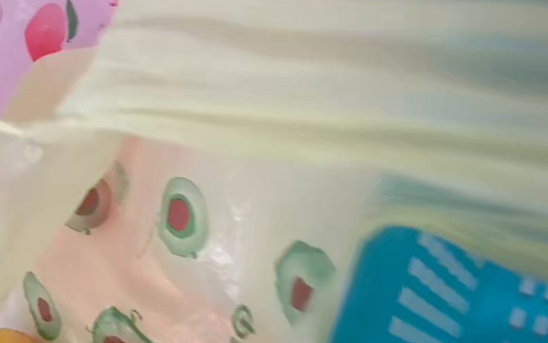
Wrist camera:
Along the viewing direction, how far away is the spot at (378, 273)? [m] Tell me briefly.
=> 0.164 meters, roughly.
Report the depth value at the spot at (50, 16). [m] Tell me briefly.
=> 0.403 meters from the camera.
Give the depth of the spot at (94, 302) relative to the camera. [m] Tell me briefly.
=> The camera is 0.310 meters from the spot at (94, 302).
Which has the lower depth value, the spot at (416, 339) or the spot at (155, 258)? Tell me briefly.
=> The spot at (416, 339), I think.
